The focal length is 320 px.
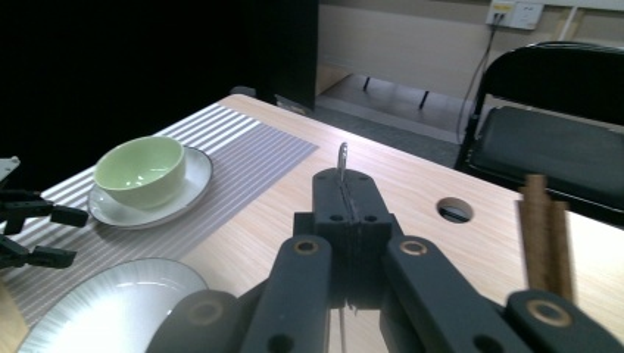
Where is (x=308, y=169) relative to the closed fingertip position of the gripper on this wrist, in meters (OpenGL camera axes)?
(-0.014, 0.016, -0.416)

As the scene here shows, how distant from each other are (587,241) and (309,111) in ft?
4.660

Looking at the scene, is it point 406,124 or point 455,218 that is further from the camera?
point 406,124

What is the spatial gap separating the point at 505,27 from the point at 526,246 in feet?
4.517

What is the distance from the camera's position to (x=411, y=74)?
1.597m

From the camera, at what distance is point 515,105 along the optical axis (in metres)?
1.396

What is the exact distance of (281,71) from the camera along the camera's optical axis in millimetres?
1662

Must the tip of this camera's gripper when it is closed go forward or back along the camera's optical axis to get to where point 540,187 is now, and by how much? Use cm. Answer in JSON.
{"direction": "forward", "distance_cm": 5.4}

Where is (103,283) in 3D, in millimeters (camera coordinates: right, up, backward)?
(-227, -118, -347)

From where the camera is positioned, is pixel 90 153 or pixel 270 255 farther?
pixel 90 153

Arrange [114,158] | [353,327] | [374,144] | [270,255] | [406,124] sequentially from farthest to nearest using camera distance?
1. [406,124]
2. [374,144]
3. [114,158]
4. [270,255]
5. [353,327]

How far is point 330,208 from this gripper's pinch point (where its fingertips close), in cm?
2.7

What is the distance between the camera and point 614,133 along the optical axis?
935 mm

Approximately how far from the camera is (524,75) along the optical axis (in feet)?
2.260

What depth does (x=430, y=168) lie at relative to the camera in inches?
20.30

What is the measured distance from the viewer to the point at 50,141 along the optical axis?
49.47 inches

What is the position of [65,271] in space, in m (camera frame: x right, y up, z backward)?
(-0.310, -0.121, -0.401)

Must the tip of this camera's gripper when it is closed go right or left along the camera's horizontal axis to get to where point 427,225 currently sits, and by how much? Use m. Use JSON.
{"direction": "right", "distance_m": 0.146}

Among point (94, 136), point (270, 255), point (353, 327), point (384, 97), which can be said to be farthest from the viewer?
point (384, 97)

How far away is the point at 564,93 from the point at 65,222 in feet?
3.074

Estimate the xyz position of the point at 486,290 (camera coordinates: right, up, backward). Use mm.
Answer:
(194, -128, -352)

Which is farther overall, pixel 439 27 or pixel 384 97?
pixel 384 97

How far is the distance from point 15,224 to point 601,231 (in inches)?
28.68

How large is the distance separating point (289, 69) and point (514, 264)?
4.742 ft

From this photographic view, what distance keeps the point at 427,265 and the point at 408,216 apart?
393 mm

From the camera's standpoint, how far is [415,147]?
1651 mm

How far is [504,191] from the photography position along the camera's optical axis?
46.7cm
